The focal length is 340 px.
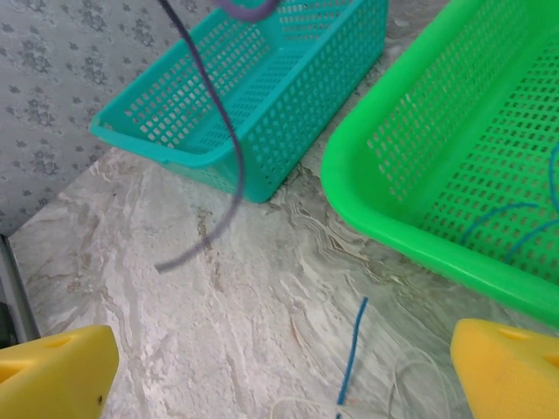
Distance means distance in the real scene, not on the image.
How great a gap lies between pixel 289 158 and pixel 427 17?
11.83 inches

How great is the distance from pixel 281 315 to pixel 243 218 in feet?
0.396

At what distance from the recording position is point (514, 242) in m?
0.233

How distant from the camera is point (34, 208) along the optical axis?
2.002ft

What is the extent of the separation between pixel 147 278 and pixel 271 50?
408 millimetres

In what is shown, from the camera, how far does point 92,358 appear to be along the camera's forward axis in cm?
8.3

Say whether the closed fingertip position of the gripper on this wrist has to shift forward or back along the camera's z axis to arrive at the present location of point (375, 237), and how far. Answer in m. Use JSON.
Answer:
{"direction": "forward", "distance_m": 0.084}

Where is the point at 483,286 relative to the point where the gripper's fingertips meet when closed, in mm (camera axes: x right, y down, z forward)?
(83, -4, 47)

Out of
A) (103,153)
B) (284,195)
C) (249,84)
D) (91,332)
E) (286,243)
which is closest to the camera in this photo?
(91,332)

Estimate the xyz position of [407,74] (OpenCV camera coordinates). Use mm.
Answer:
(93, -99, 248)

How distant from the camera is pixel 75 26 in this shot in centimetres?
55.7

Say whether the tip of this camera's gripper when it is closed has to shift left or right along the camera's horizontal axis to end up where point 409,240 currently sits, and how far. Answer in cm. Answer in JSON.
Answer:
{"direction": "right", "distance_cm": 6.1}

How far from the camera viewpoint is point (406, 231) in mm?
168

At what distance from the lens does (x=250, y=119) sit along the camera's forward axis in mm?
270

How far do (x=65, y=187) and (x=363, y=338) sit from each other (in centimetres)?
62.1

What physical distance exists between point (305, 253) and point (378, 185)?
91mm

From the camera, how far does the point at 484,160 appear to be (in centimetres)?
28.3

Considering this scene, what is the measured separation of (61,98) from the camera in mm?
578

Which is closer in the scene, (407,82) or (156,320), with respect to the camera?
(407,82)

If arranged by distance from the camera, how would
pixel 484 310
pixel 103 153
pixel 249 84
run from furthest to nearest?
1. pixel 103 153
2. pixel 249 84
3. pixel 484 310

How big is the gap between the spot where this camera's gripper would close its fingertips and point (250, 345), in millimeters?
191

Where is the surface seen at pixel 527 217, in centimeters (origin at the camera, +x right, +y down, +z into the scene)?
(17.4, 0.6, 23.9)

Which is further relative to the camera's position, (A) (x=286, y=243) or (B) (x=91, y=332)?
(A) (x=286, y=243)

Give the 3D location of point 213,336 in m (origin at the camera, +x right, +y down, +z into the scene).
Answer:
(-0.057, 0.107, 0.287)

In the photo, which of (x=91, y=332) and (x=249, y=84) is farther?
(x=249, y=84)

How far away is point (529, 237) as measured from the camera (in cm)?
23.1

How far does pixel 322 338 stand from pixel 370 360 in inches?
1.47
